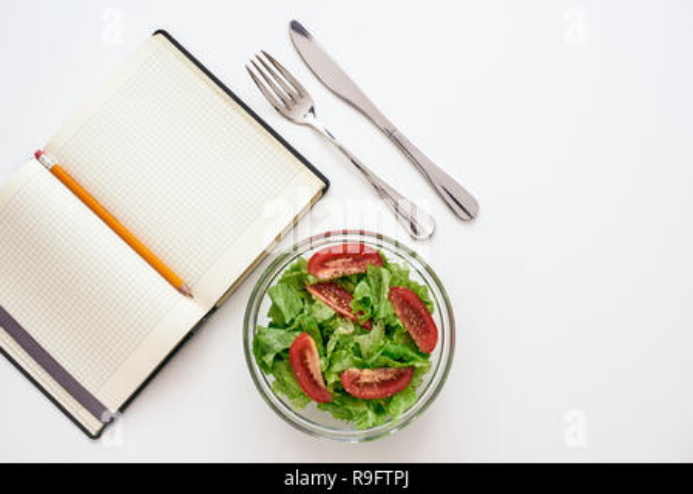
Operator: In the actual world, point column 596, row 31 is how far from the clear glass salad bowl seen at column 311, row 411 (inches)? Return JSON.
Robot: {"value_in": 16.6}
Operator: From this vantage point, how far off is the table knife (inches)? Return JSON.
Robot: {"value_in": 32.7}
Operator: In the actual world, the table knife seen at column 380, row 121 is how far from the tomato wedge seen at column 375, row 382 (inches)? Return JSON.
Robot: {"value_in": 9.2}
